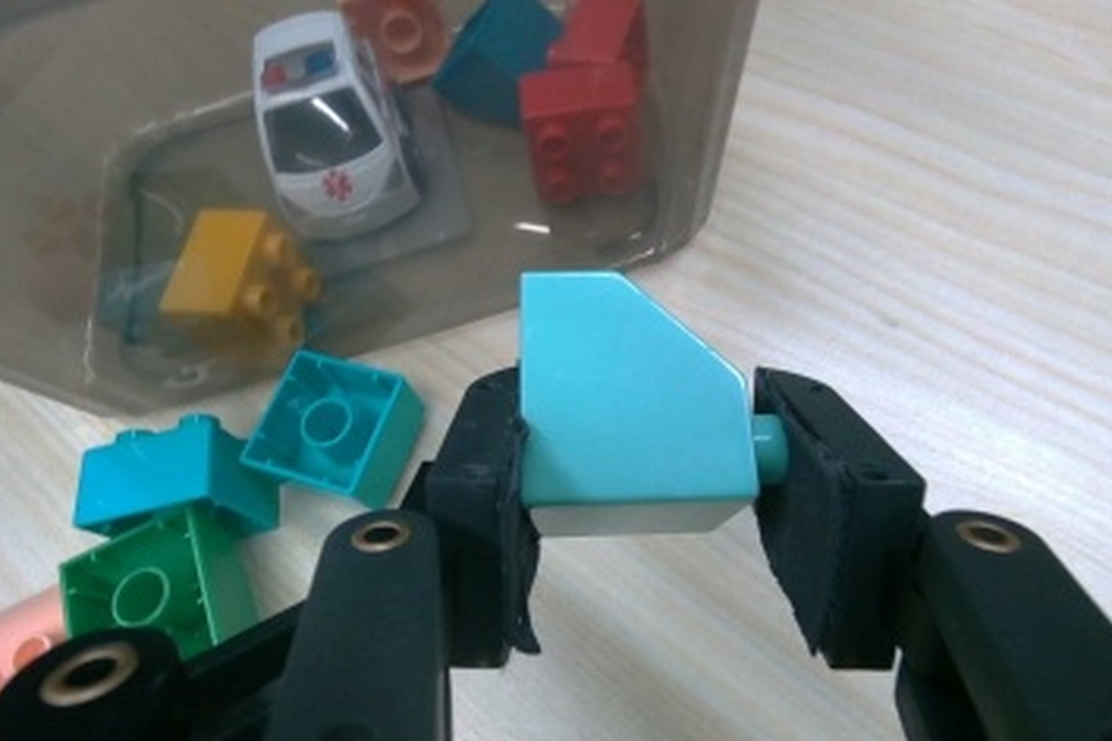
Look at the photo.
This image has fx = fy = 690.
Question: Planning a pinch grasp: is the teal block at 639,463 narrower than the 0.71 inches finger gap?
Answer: No.

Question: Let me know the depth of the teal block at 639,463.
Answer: 3.3 inches.

